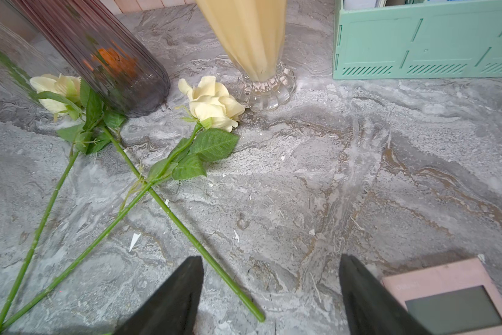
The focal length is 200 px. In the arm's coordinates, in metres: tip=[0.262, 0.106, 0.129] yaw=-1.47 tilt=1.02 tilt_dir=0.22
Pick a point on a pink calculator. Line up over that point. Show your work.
Pink calculator: at (451, 297)
Where the gripper would land: (298, 275)
Offset right in the image ≈ 0.118 m
Offset up in the image ≈ -0.014 m
Image right, in the arm's axes = (cos(yaw), sin(yaw)) = (cos(-1.47), sin(-1.47)) = (0.101, -0.995)
Image up, in the arm's axes = (-sin(yaw), cos(yaw)) = (0.995, 0.101)
Move = offset right * image right + offset up * image up = 0.118 * (0.101, -0.995) + (-0.014) * (0.995, 0.101) = (-0.002, -0.119) m
Target = tip + move = (0.262, 0.106) + (-0.002, -0.119) = (0.260, -0.013) m
Distance to move = sqrt((-0.002)^2 + (-0.119)^2) = 0.119 m
Lined up already (within 0.02 m)? 0.119 >= 0.02, so no
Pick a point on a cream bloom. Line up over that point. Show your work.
Cream bloom: at (212, 103)
Where the gripper would land: (298, 275)
Offset right in the image ≈ -0.090 m
Offset up in the image ≈ 0.170 m
Image right, in the arm's axes = (cos(yaw), sin(yaw)) = (cos(-1.47), sin(-1.47)) = (0.101, -0.995)
Image up, in the arm's axes = (-sin(yaw), cos(yaw)) = (0.995, 0.101)
Move = offset right * image right + offset up * image up = -0.090 * (0.101, -0.995) + 0.170 * (0.995, 0.101) = (0.160, 0.107) m
Target = tip + move = (0.262, 0.106) + (0.160, 0.107) = (0.422, 0.213) m
Distance to move = sqrt(0.160^2 + 0.107^2) = 0.192 m
Lined up already (within 0.02 m)? 0.192 >= 0.02, so no
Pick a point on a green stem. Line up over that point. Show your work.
Green stem: at (51, 202)
Where the gripper would land: (298, 275)
Offset right in the image ≈ -0.324 m
Offset up in the image ≈ 0.079 m
Image right, in the arm's axes = (cos(yaw), sin(yaw)) = (cos(-1.47), sin(-1.47)) = (0.101, -0.995)
Image up, in the arm's axes = (-sin(yaw), cos(yaw)) = (0.995, 0.101)
Move = offset right * image right + offset up * image up = -0.324 * (0.101, -0.995) + 0.079 * (0.995, 0.101) = (0.046, 0.330) m
Target = tip + move = (0.262, 0.106) + (0.046, 0.330) = (0.308, 0.436) m
Distance to move = sqrt(0.046^2 + 0.330^2) = 0.333 m
Lined up already (within 0.02 m)? 0.333 >= 0.02, so no
